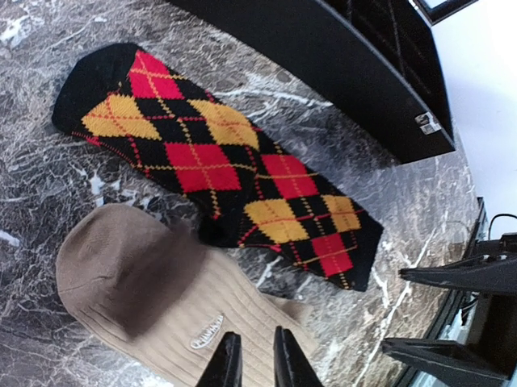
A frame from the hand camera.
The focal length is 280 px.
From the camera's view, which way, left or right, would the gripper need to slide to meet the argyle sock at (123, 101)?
left
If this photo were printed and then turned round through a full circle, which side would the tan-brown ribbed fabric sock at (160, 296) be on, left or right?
left
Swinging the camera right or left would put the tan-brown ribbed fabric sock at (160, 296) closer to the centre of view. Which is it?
left
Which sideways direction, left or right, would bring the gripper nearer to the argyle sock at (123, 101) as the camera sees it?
left
